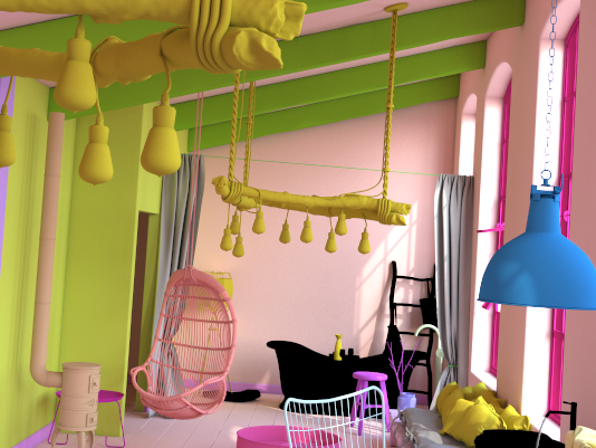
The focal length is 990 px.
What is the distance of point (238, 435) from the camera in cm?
823

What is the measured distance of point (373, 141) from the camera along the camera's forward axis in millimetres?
12482

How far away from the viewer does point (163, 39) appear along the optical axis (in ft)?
8.18

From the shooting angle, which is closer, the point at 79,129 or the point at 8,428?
the point at 8,428

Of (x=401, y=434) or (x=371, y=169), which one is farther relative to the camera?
(x=371, y=169)

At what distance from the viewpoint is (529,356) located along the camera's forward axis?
24.9ft

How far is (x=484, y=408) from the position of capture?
7451mm

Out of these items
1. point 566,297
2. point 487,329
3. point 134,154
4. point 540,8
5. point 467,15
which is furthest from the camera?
point 487,329

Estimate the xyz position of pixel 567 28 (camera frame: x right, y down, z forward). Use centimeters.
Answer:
(204, -148, 748)

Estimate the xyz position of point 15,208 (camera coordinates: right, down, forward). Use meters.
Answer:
(-2.19, -0.12, 7.64)

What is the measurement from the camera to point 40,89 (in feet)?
26.5

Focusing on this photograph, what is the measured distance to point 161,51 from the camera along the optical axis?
250cm

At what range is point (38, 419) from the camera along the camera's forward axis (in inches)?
343

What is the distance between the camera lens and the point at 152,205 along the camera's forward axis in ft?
33.3

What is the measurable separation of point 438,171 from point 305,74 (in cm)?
298

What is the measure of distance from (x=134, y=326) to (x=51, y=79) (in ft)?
31.6

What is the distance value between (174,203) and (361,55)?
3212 mm

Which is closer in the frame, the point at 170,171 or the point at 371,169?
the point at 170,171

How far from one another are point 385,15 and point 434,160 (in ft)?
14.9

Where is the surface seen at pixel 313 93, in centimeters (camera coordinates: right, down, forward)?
(16, -137, 1031)

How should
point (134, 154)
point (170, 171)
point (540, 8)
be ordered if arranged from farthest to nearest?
point (134, 154), point (540, 8), point (170, 171)

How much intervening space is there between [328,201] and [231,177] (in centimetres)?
79

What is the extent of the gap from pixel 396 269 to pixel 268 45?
10281 mm
